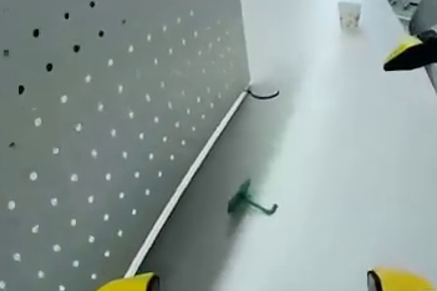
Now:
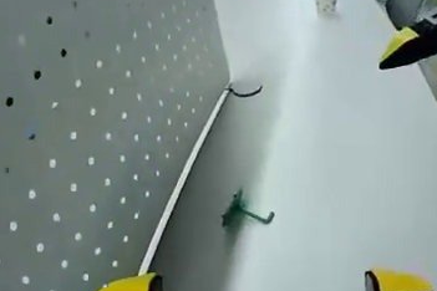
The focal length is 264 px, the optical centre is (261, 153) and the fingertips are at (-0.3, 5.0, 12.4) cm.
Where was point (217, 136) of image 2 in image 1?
[231, 133]
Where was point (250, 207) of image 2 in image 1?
[255, 197]
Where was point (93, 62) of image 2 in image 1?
[125, 48]
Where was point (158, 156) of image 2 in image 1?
[163, 156]
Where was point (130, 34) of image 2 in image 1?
[160, 26]
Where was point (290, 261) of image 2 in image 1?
[289, 251]
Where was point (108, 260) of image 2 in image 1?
[101, 250]
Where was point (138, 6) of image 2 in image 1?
[170, 2]
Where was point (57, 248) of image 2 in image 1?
[52, 231]
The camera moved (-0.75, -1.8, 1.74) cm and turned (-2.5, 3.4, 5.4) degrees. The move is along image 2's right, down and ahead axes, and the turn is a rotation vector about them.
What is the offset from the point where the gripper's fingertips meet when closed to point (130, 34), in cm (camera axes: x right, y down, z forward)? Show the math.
Same point in image 1: (160, 26)
Lens distortion: too large to triangulate
Estimated depth ≈ 19.0 cm
Right of the camera ≈ -11.3 cm
Down from the camera ≈ -10.3 cm
Offset = (right, down, depth) - fingertips = (-11.3, -10.3, 19.0) - (-0.3, 5.0, 12.4) = (-11.0, -15.3, 6.6) cm
Between the fingers? no
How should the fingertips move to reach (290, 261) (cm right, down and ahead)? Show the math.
Same point in image 1: (289, 251)
Lens distortion: small
With the camera's turn undone = (289, 251) rotated by (2.5, -3.4, -5.4) degrees = (281, 235)
Parallax in y = 235 - 261 = -26 px
Pixels from centre = 235 - 153 = 82 px
Depth = (focal length × move down - pixels from centre × move ahead) / parallax = (264 × (-1.8) - 82 × 1.74) / (-26) = (-475.2 - 142.68) / (-26) = -617.88 / (-26) = 23.8 cm
Right of the camera ≈ 2.8 cm
Down from the camera ≈ 10.4 cm
Offset = (right, down, depth) - fingertips = (2.8, 10.4, 23.8) - (-0.3, 5.0, 12.4) = (3.1, 5.4, 11.4) cm
Between the fingers? no
